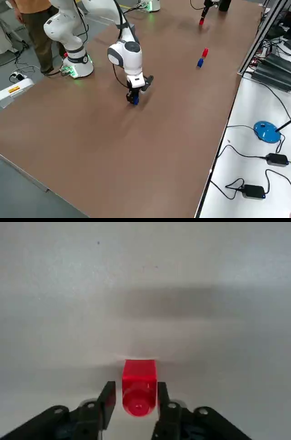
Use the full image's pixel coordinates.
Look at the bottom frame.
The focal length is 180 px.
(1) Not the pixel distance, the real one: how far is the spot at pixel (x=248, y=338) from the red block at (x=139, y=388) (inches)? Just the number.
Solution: 5.1
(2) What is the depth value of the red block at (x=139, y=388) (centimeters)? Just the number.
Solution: 14.0
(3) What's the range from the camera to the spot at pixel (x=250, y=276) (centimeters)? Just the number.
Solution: 16.9
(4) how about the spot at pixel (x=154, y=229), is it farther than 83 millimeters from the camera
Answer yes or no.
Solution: Yes
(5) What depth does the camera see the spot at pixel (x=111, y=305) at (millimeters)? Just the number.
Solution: 174
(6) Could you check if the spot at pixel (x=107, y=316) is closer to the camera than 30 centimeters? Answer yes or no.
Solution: Yes
